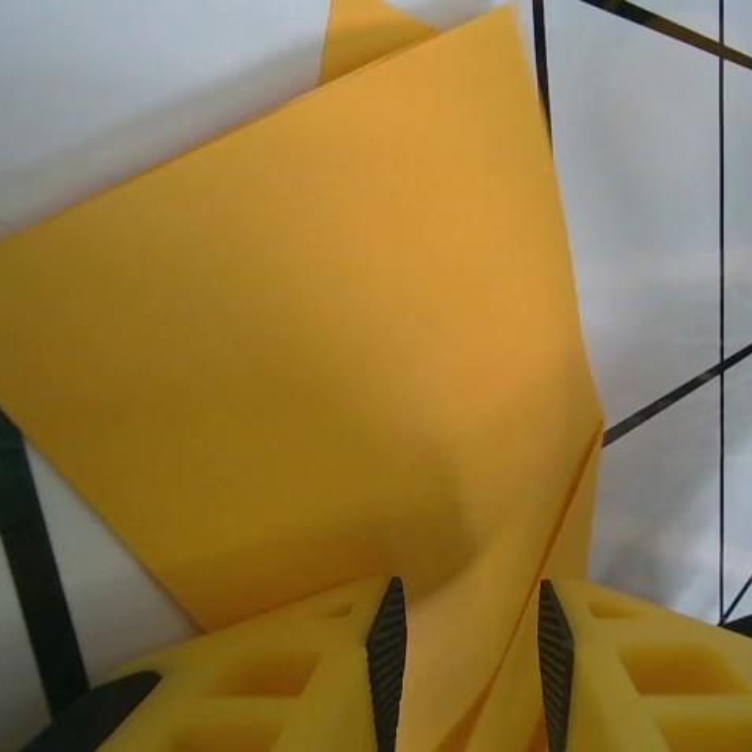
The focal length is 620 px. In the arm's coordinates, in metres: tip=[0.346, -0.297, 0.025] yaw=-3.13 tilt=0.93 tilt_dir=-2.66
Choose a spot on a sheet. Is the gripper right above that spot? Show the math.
Sheet: pixel (309, 345)
Where the gripper would land: (410, 582)
Gap right in the image ~ -0.019 m
Gap up in the image ~ 0.039 m
Image right, in the arm's axes = (cos(yaw), sin(yaw)) = (cos(-3.13), sin(-3.13)) = (-1.000, -0.012)
Image up, in the arm's axes = (-sin(yaw), cos(yaw)) = (0.012, -1.000)
Move = gap right * image right + gap up * image up = -0.019 * (-1.000, -0.012) + 0.039 * (0.012, -1.000) = (0.019, -0.039) m
Target = tip + move = (0.346, -0.297) + (0.019, -0.039) = (0.365, -0.336) m
Length of the move = sqrt(0.019**2 + (-0.039)**2) = 0.043 m
Lined up (within 0.02 m)? 0.043 >= 0.02, so no
